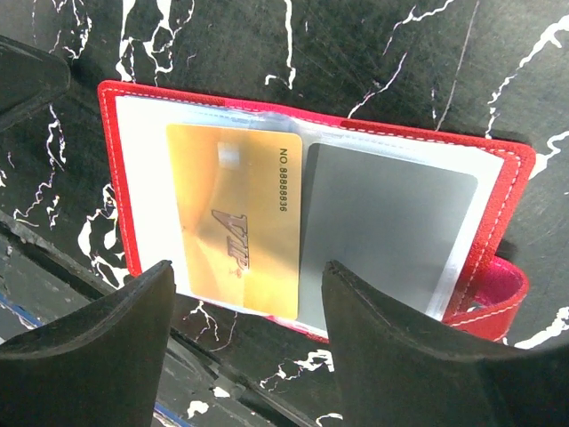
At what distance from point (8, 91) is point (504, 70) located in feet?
0.523

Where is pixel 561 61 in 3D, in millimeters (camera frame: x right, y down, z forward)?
(74, -41, 110)

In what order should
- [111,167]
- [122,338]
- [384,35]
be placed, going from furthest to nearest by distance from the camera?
1. [111,167]
2. [384,35]
3. [122,338]

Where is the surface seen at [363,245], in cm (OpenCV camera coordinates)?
(3.1, 1.3, 15.6)

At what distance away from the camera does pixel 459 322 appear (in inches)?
4.88

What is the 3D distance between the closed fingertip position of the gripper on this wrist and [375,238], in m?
0.051

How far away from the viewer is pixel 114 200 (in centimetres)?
18.7

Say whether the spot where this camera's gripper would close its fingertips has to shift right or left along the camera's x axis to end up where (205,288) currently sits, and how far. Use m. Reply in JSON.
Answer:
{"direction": "left", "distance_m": 0.023}

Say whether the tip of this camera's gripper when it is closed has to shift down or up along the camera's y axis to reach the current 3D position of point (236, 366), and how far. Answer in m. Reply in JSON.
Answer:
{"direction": "down", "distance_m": 0.068}

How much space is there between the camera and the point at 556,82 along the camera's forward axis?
0.112 m

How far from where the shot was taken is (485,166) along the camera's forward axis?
0.128 metres

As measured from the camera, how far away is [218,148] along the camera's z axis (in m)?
0.142

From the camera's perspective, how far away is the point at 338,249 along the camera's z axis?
16.0 centimetres

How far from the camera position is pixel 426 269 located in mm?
153

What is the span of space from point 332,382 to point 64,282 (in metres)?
0.182

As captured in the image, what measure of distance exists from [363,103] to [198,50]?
62 mm

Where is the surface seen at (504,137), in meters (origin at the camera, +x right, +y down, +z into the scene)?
(0.067, -0.023, 0.123)

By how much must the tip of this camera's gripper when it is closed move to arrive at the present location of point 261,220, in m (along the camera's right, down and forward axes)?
(0.005, -0.018, 0.004)

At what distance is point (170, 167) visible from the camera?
0.506ft

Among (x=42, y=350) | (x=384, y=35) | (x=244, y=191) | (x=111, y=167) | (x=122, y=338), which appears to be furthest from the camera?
(x=111, y=167)

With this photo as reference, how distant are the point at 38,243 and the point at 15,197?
41 mm

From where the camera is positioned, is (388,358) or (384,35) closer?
(388,358)

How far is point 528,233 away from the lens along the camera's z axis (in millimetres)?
135

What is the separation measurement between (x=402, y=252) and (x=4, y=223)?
246 mm

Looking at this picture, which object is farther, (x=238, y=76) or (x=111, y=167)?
(x=111, y=167)

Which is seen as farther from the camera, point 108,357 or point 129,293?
point 129,293

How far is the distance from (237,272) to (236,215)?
0.098ft
